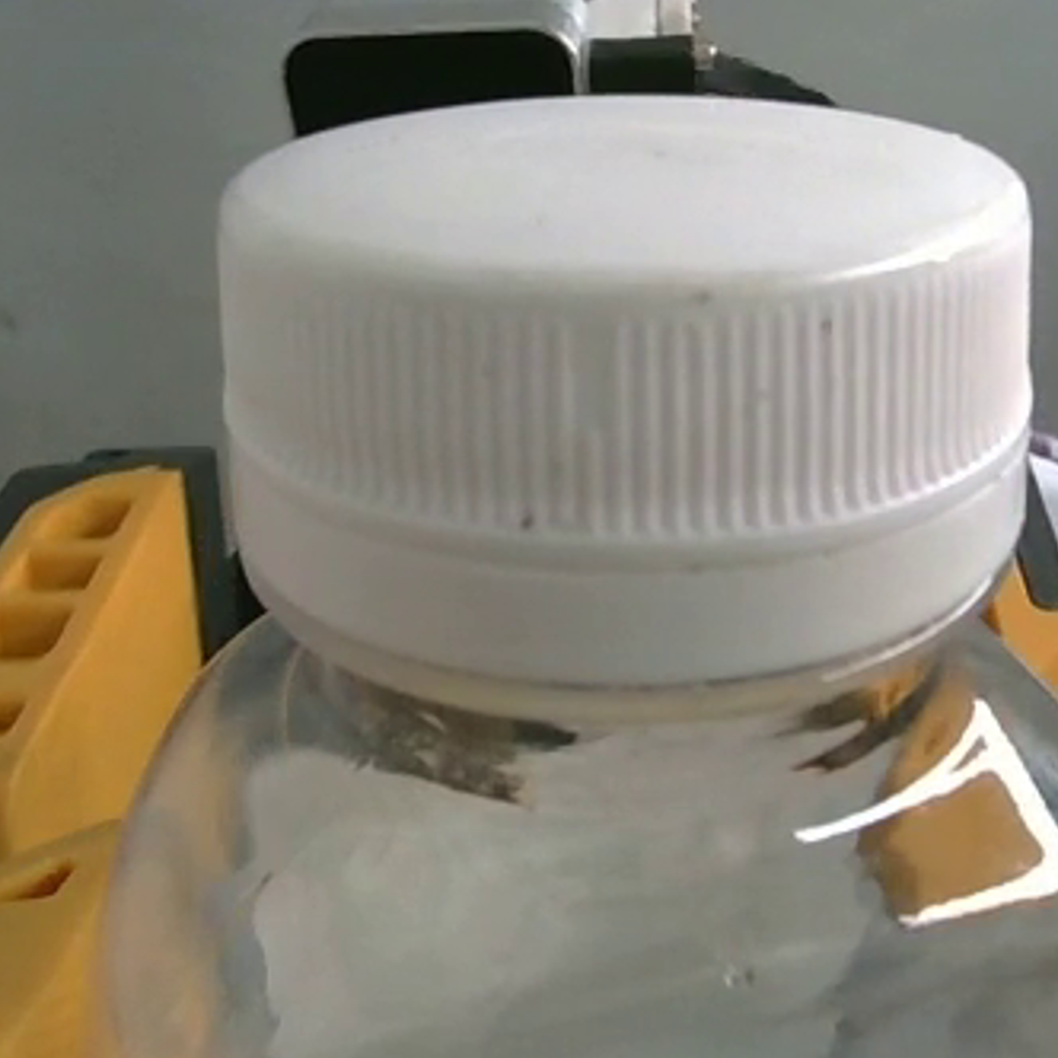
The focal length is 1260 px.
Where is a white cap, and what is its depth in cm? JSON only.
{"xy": [638, 390], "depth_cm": 6.1}
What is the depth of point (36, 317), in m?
0.780
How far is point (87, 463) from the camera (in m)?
0.188
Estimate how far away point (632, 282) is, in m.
0.061
